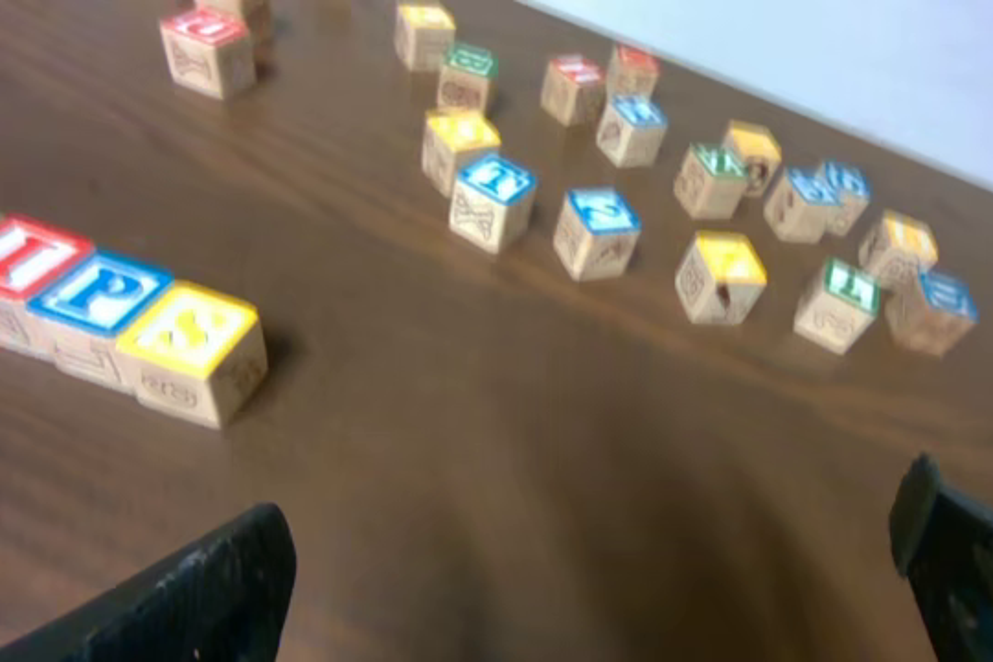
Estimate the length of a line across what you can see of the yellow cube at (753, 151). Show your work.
Actual span ≈ 4.5 cm
Edge pixels: (740, 122), (768, 184)
Span in pixels = √((768 − 740)² + (184 − 122)²) = 68 px
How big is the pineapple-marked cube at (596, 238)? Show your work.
Actual span ≈ 4.3 cm
Edge pixels: (596, 190), (596, 278)
Span in pixels = 278 − 190 = 88 px
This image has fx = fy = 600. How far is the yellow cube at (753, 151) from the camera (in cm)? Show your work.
Depth = focal length × actual span / span in pixels = 600 × 4.5 / 68 = 39.7 cm
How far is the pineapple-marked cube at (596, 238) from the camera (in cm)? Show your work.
Depth = focal length × actual span / span in pixels = 600 × 4.3 / 88 = 29.3 cm
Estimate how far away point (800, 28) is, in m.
0.480
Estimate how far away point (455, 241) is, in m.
0.292
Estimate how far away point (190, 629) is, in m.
0.070
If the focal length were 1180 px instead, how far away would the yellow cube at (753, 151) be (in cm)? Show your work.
Depth = focal length × actual span / span in pixels = 1180 × 4.5 / 68 = 78.1 cm
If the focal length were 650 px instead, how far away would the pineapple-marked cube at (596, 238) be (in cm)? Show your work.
Depth = focal length × actual span / span in pixels = 650 × 4.3 / 88 = 31.8 cm
